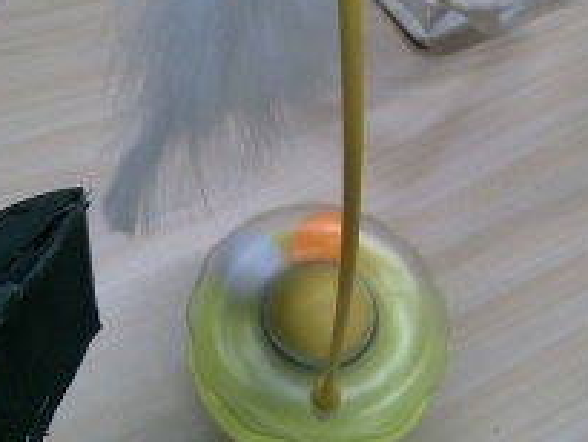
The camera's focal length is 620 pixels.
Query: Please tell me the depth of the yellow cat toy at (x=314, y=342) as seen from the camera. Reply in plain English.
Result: Looks like 19.5cm.
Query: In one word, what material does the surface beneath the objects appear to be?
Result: Wood
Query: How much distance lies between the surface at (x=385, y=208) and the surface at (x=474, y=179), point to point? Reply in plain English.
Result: roughly 5.0cm
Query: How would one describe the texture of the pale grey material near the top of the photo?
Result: It is soft and feathery, with fine, wispy strands.
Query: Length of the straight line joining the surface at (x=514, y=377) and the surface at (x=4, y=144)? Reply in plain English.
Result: It comes to 24.6cm.
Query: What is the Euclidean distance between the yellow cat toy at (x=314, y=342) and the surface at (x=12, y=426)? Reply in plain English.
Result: Looks like 12.9cm.
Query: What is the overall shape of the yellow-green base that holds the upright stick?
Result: Round, with a wavy edge
